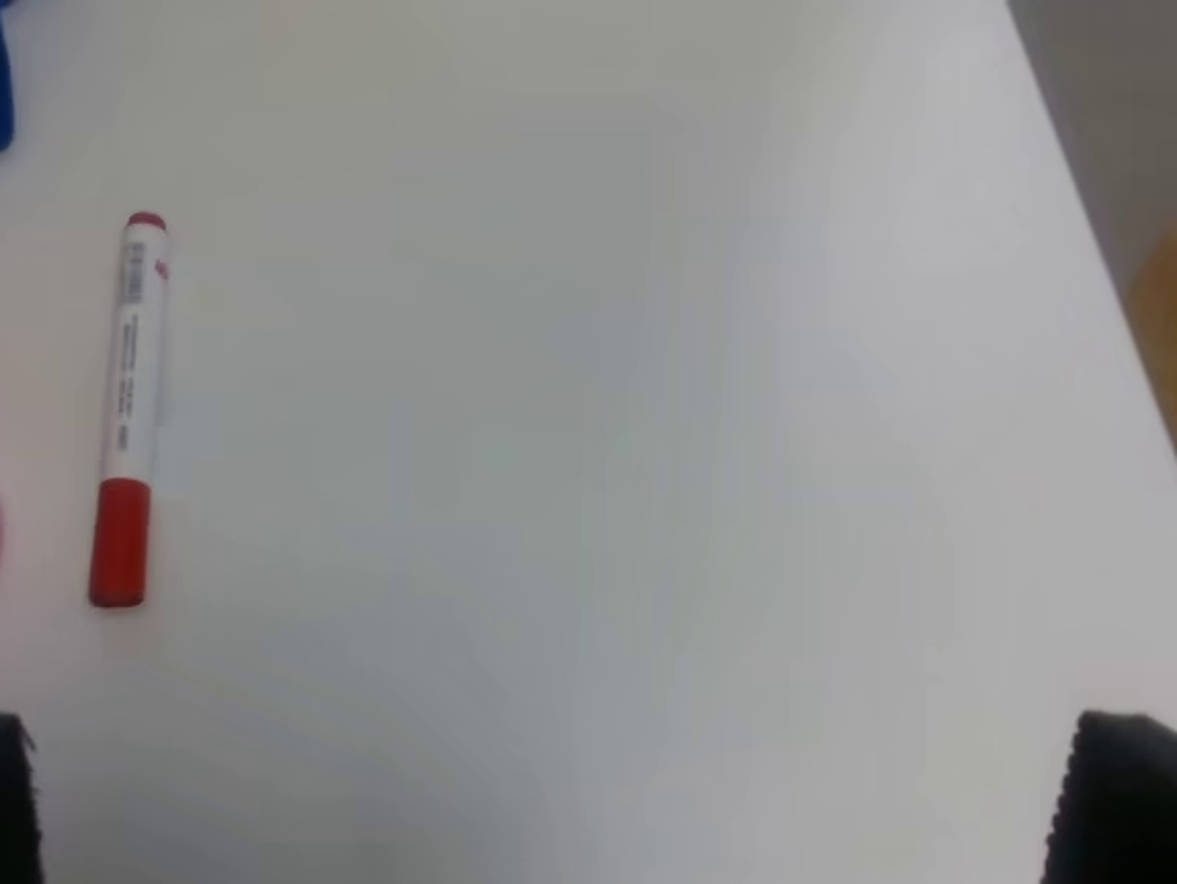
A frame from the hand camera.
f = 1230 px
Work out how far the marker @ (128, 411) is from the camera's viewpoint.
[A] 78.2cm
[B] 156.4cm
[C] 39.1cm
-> C
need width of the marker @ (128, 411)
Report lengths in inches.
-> 0.6in.
